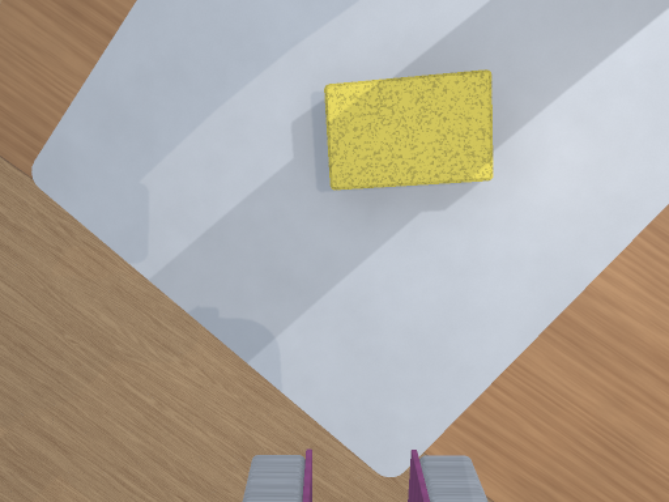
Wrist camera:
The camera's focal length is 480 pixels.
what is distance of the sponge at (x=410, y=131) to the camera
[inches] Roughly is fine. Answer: 11 in
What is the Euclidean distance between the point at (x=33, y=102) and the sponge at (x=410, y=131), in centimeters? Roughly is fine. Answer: 27 cm
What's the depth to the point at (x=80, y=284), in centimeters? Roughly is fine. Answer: 112 cm
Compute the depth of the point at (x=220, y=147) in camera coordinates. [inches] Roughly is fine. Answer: 13 in
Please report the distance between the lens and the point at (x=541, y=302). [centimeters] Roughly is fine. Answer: 31 cm
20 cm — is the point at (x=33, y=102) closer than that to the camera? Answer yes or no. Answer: No
